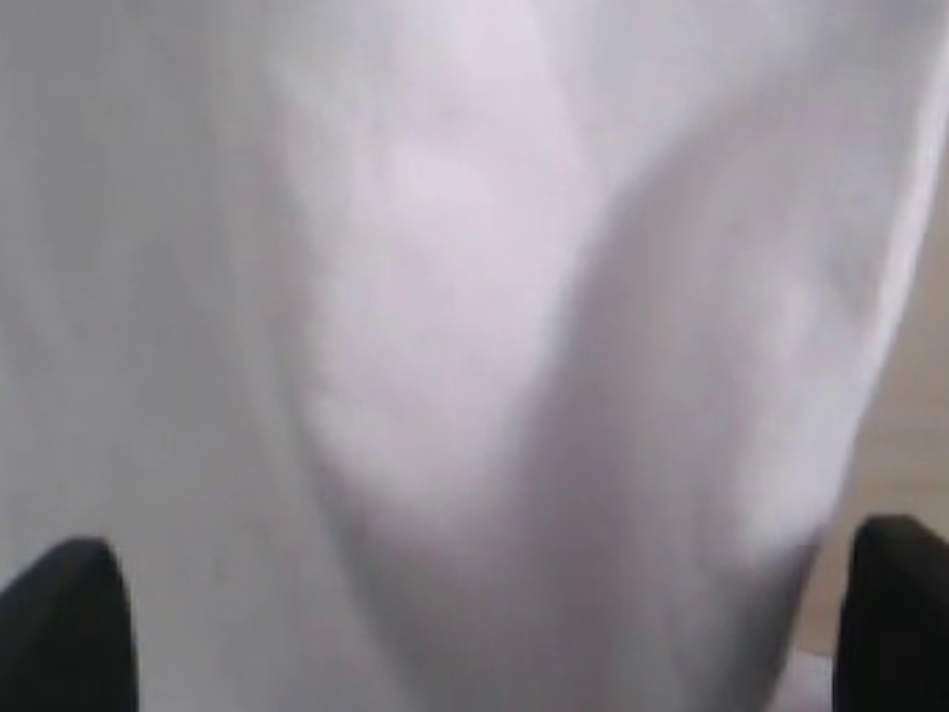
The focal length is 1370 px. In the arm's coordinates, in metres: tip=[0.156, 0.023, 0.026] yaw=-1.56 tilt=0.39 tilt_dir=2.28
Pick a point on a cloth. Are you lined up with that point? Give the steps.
Cloth: pixel (307, 129)
Spot straight below the gripper: (502, 625)
Error right in the picture ≈ -0.020 m
Error up in the picture ≈ 0.043 m
Picture right, in the arm's axes = (cos(yaw), sin(yaw)) = (cos(-1.56), sin(-1.56)) = (0.011, -1.000)
Picture up, in the arm's axes = (-sin(yaw), cos(yaw)) = (1.000, 0.011)
Move = error right * picture right + error up * picture up = -0.020 * (0.011, -1.000) + 0.043 * (1.000, 0.011) = (0.043, 0.020) m
New position = tip + move = (0.156, 0.023) + (0.043, 0.020) = (0.199, 0.043) m
Distance to move = sqrt(0.043^2 + 0.020^2) = 0.047 m
Lined up (within 0.02 m)? 0.047 >= 0.02, so no
